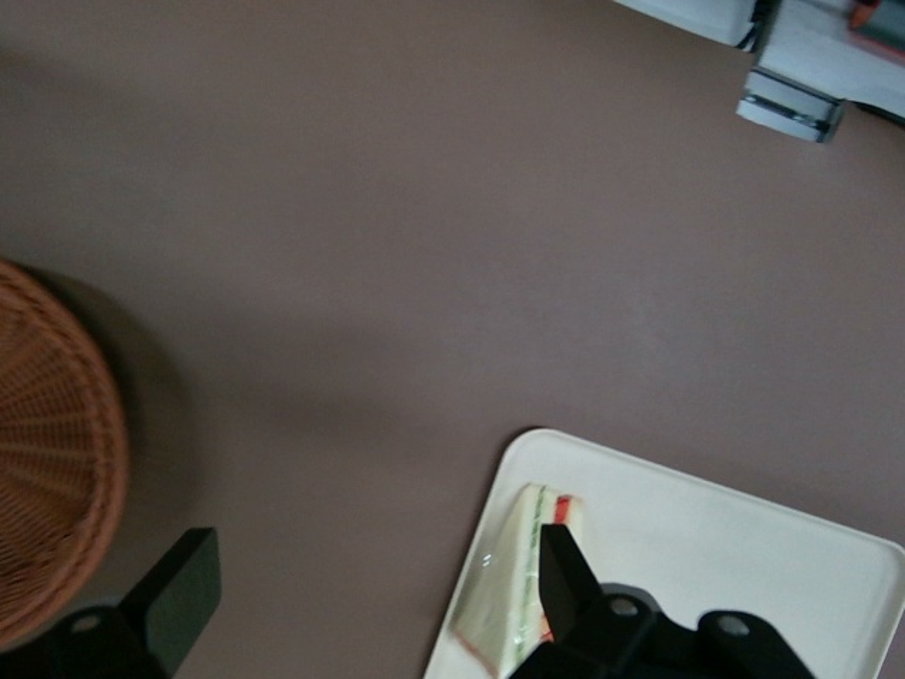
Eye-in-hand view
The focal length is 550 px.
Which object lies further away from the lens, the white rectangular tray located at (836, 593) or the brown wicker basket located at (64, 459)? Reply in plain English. The white rectangular tray, it's more distant.
